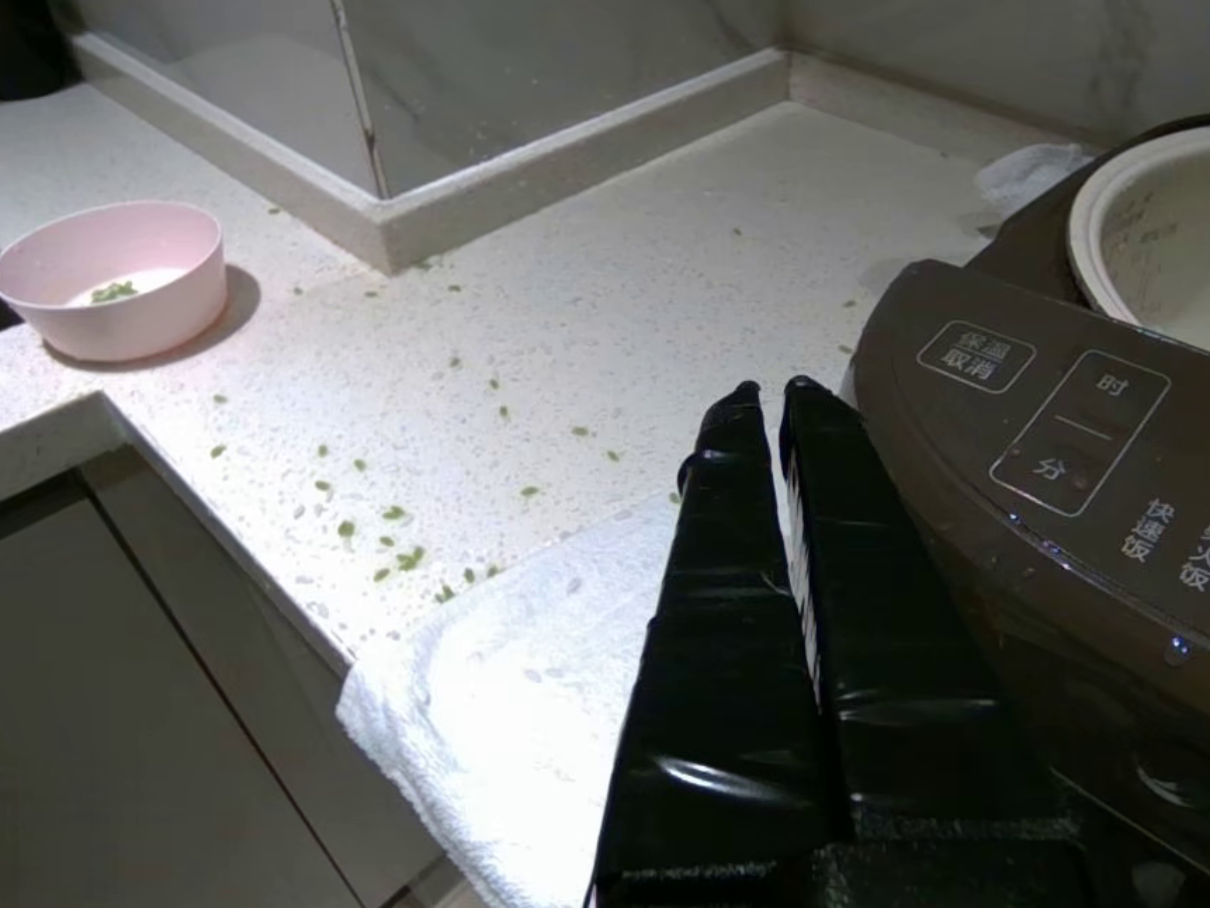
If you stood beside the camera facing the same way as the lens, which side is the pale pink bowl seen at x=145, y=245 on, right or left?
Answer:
left
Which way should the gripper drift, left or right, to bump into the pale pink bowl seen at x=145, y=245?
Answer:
left
